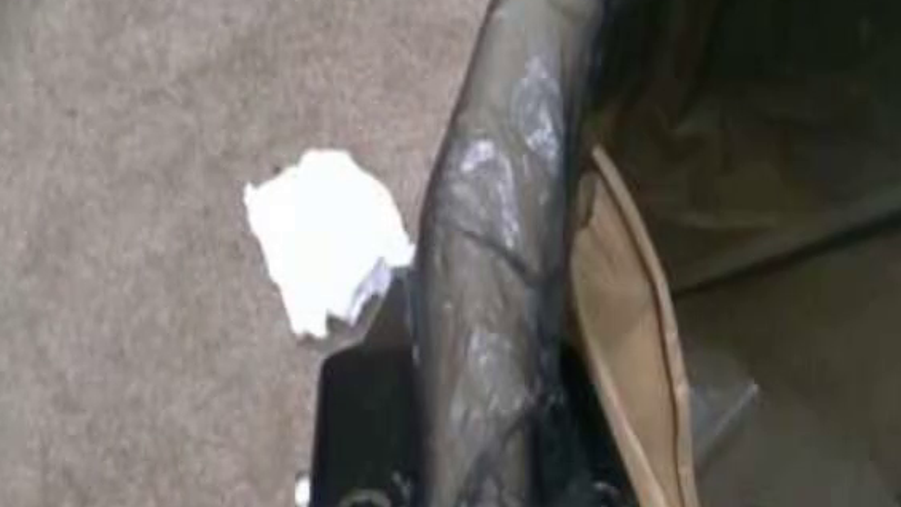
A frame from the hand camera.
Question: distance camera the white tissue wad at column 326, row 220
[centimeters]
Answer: 51.9

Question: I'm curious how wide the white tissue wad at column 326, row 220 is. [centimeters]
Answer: 9.1

